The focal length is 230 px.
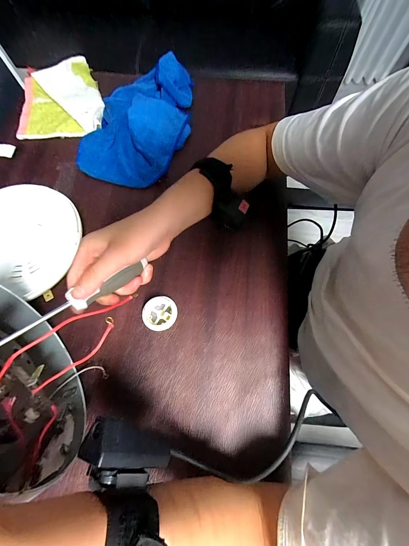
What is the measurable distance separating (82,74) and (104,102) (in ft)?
0.469

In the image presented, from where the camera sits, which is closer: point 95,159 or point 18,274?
point 18,274

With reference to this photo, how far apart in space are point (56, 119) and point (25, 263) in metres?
0.337

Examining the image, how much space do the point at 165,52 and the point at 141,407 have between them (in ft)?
2.308

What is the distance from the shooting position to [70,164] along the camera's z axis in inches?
16.51

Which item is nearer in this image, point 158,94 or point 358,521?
point 358,521

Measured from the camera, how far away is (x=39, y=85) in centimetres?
49.1

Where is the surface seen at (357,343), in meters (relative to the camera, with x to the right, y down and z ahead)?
(0.159, 0.073, 0.236)

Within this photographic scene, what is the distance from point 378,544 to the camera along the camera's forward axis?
0.151 meters

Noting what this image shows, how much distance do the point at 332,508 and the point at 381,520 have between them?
0.104ft

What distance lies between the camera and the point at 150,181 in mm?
411

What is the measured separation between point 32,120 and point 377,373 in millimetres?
712

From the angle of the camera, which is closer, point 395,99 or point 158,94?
point 395,99

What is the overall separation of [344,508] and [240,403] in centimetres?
13.1

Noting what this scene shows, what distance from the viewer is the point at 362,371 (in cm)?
21.9

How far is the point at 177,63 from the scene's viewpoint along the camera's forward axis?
0.517 meters

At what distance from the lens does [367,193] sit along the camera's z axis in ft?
0.765

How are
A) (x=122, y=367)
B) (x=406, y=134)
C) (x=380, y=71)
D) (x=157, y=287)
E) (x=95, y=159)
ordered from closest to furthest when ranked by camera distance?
(x=406, y=134) < (x=122, y=367) < (x=157, y=287) < (x=95, y=159) < (x=380, y=71)

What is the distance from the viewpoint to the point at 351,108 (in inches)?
9.24

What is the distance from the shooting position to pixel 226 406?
0.951ft

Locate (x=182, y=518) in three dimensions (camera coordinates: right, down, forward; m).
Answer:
(-0.016, 0.177, 0.164)

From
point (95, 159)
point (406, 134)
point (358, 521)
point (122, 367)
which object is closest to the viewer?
point (358, 521)

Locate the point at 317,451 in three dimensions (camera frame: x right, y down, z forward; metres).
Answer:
(0.178, 0.282, 0.361)
